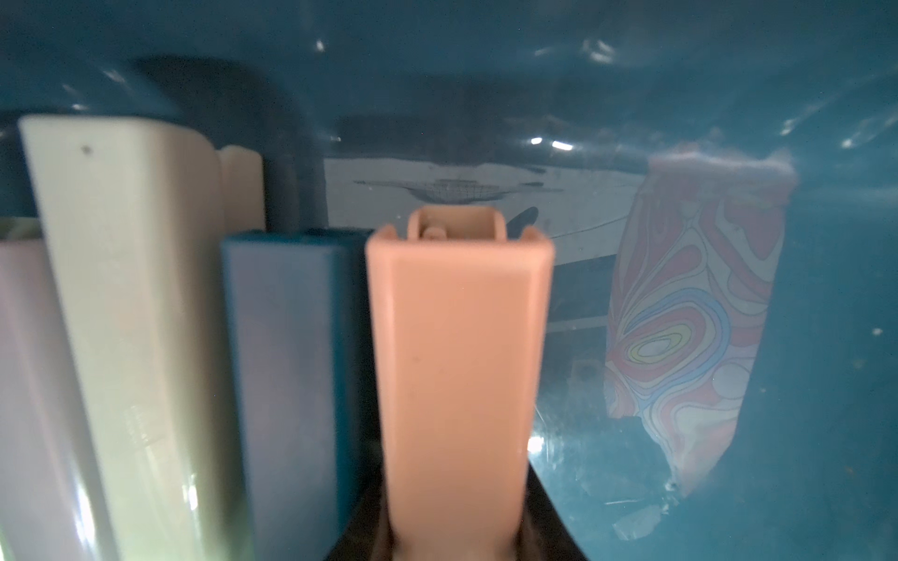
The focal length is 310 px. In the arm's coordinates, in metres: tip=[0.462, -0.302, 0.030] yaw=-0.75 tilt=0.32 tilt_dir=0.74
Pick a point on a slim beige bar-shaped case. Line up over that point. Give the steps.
Slim beige bar-shaped case: at (126, 178)
Spot straight below the gripper: (449, 454)
Gap right in the picture ≈ -0.060 m
Gap up in the picture ≈ 0.072 m
Picture right, in the arm's axes = (cos(yaw), sin(yaw)) = (cos(-0.75), sin(-0.75)) = (0.732, -0.682)
Picture up, in the arm's axes = (-sin(yaw), cos(yaw)) = (0.682, 0.732)
Move = gap right × picture right + gap up × picture up = -0.060 × (0.732, -0.682) + 0.072 × (0.682, 0.732) = (0.005, 0.094) m
Target = tip + move = (0.462, -0.302) + (0.005, 0.094) = (0.467, -0.208) m
Length of the move = √(0.005² + 0.094²) = 0.094 m
Already lined up (within 0.02 m)? 0.094 ≥ 0.02, so no
